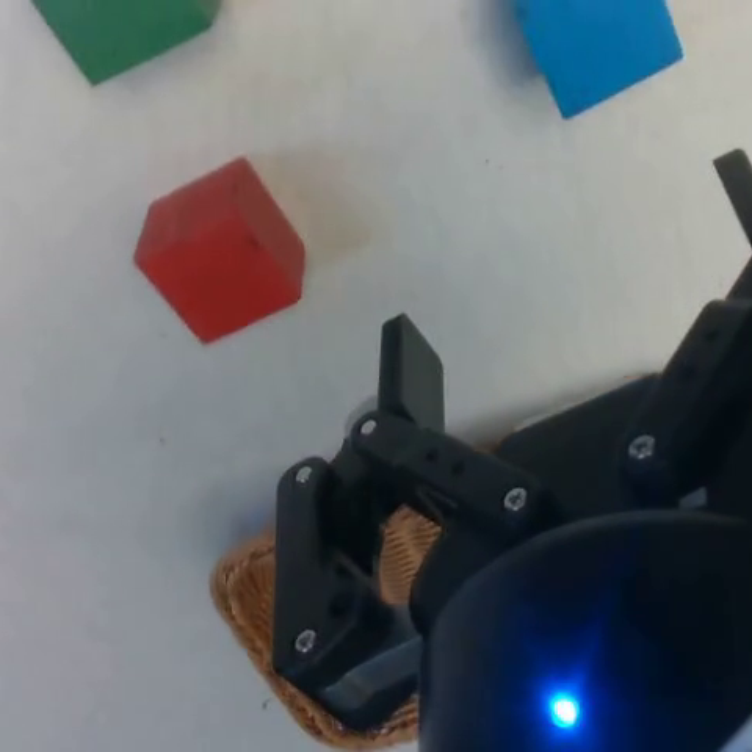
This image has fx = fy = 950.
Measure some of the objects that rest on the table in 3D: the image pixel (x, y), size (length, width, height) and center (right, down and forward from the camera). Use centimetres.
- red cube: [218, 248]; [5.1, 5.1, 5.1]; [-6.4, -5.7, 41.9] cm

